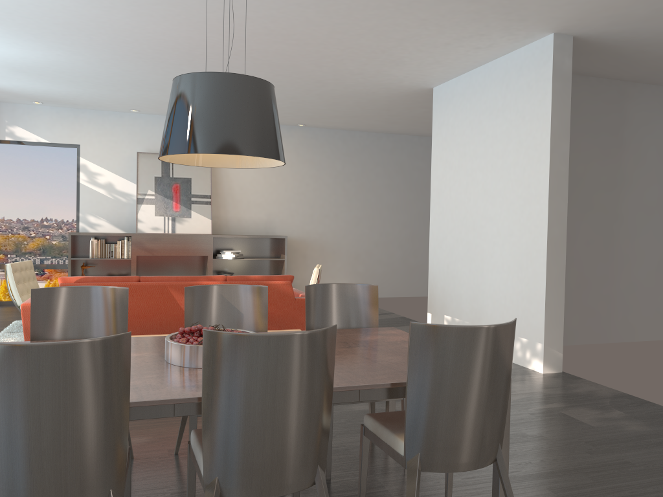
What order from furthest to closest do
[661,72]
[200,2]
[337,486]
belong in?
[661,72] > [200,2] > [337,486]

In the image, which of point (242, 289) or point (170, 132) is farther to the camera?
point (242, 289)

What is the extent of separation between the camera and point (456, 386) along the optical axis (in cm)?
213

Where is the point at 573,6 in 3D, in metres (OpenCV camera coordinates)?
(1.96, -1.92, 4.63)

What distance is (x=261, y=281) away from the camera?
5371 millimetres

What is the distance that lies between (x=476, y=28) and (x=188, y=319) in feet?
12.3

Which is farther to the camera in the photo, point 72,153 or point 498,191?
point 72,153

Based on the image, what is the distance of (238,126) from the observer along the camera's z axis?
92.9 inches

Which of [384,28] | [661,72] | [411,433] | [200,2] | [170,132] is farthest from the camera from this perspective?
[661,72]

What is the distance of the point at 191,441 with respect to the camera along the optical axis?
7.53ft

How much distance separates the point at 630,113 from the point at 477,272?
9.12 feet

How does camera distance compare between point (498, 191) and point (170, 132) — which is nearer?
point (170, 132)

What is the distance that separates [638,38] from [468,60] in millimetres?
1615

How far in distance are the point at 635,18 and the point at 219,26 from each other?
3634mm

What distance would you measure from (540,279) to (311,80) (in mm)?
3682

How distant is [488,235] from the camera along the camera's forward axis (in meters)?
6.19

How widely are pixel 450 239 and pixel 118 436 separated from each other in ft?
18.3

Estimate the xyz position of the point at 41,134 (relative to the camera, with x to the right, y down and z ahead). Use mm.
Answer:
(-4577, -1726, 9070)

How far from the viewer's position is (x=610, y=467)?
3228 mm

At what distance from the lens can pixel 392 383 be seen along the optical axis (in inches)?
88.6

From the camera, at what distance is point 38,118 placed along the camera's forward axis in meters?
9.05

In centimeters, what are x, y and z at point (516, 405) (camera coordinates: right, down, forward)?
(140, 123, 435)

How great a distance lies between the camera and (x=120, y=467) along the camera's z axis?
73.2 inches
